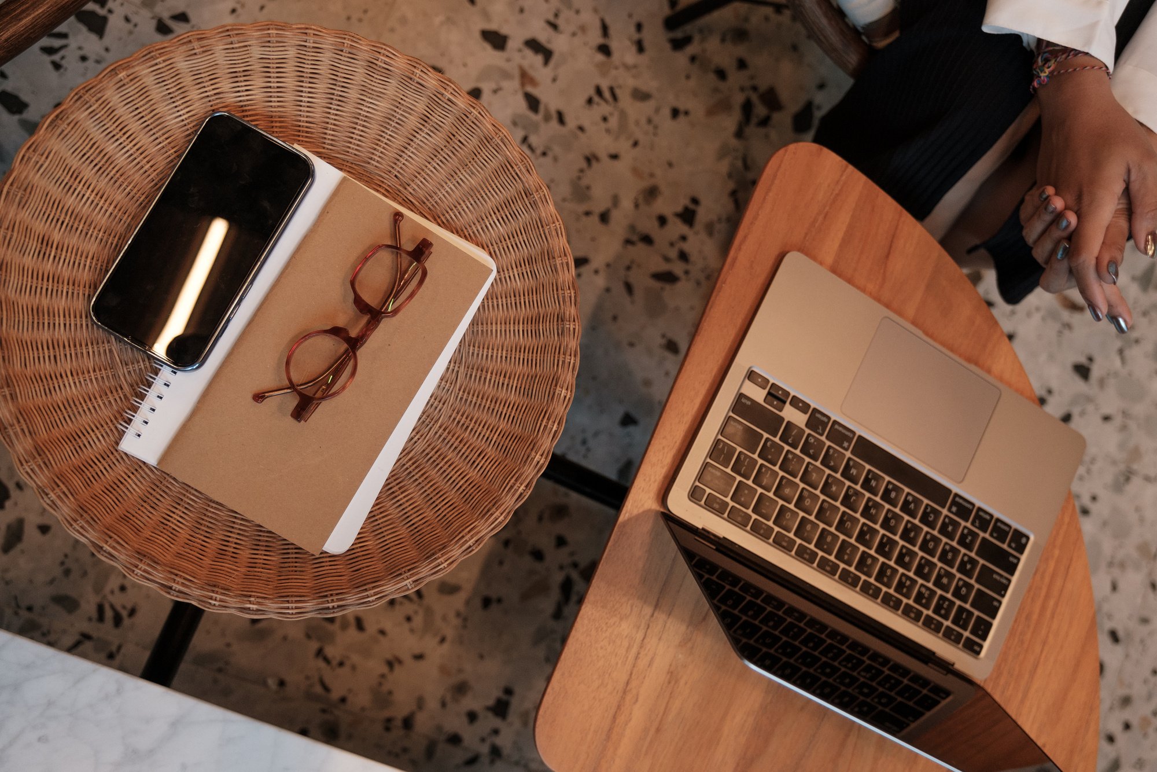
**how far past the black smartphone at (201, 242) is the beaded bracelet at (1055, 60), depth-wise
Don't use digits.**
One hundred two millimetres.

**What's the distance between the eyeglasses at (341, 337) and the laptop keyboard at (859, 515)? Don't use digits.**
Three hundred eighty-six millimetres.

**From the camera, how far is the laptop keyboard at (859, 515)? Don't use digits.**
Six hundred sixty-three millimetres.

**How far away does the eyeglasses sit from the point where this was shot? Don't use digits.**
Six hundred thirteen millimetres.

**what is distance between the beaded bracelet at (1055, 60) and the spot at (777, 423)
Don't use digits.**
Three hundred sixty-three millimetres.

